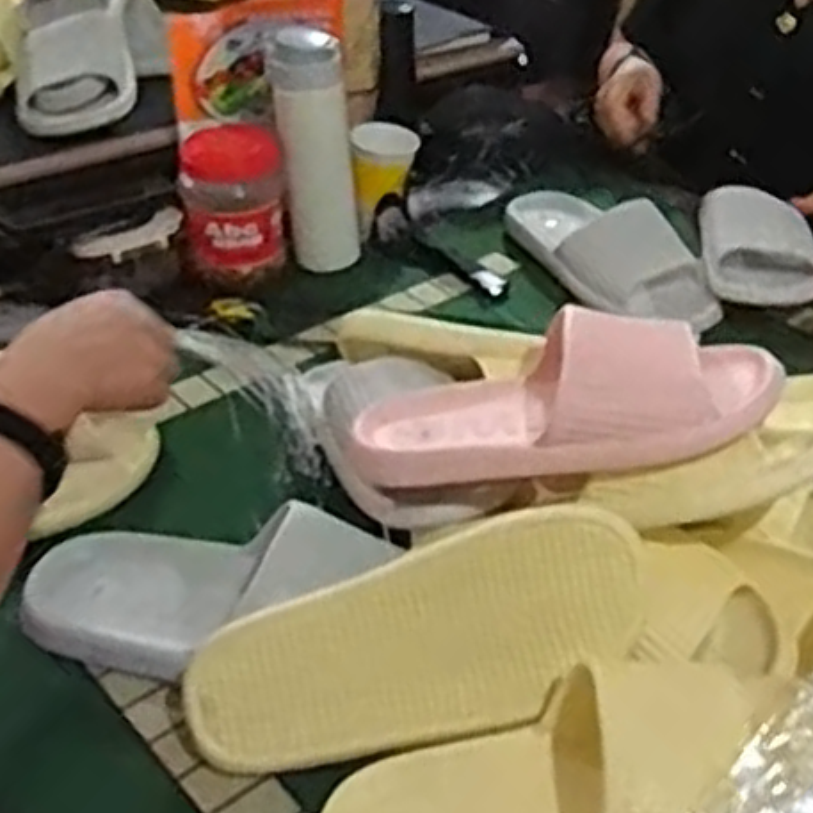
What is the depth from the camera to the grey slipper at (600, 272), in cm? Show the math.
Edge pixels: (503, 228), (705, 276)
Actual size across the line of sight ~ 20.2 cm
Apparent size = sqrt((705 - 503)**2 + (276 - 228)**2) = 208 px
Focal length ~ 1160 px
Distance from the camera = focal length * actual size / apparent size = 1160 * 20.2 / 208 = 112.7 cm
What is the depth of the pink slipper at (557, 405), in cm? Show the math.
Edge pixels: (354, 421), (782, 389)
Actual size across the line of sight ~ 25.9 cm
Apparent size = sqrt((782 - 354)**2 + (421 - 389)**2) = 429 px
Distance from the camera = focal length * actual size / apparent size = 1160 * 25.9 / 429 = 70.0 cm
